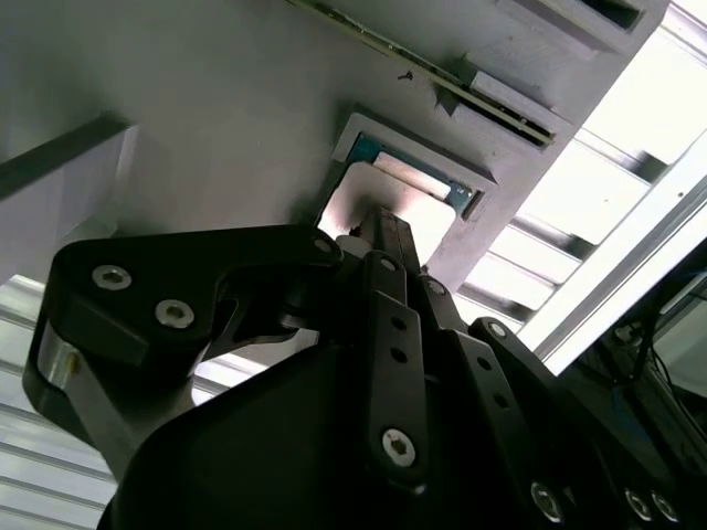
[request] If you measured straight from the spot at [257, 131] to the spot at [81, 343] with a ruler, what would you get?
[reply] 10.5cm
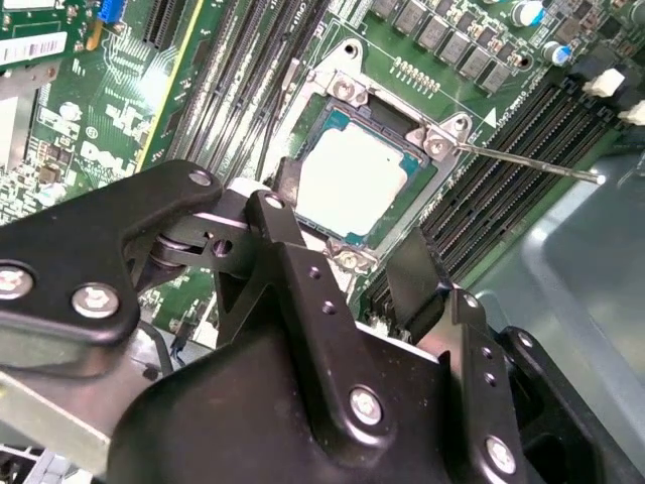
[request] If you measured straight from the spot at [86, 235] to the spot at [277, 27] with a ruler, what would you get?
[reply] 11.8cm
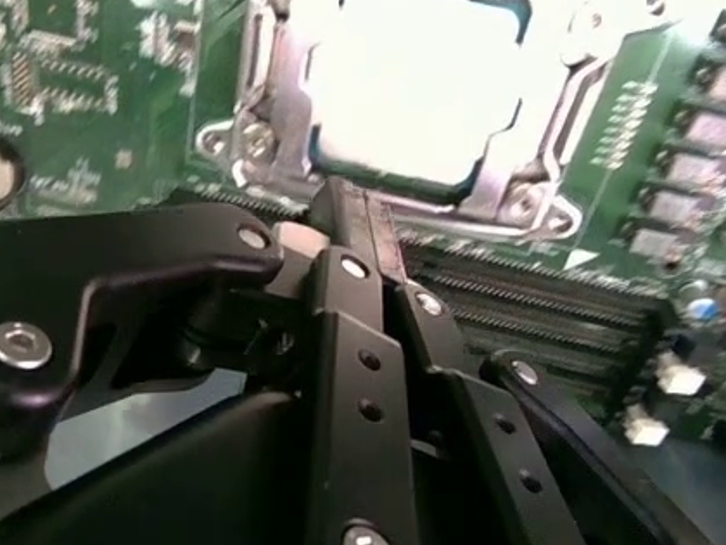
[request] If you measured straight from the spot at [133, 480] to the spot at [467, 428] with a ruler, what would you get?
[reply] 4.6cm
